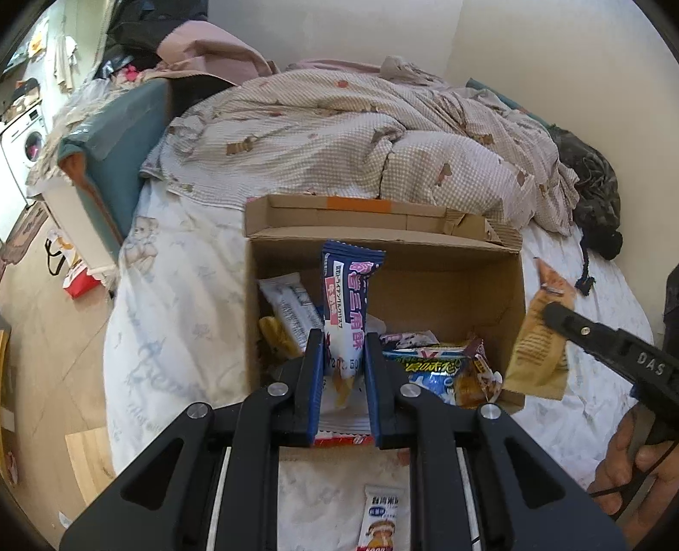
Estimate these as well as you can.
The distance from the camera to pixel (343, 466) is 9.2 in.
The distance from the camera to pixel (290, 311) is 8.9 in.
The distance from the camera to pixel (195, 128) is 20.2 in.
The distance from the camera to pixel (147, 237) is 14.7 in.
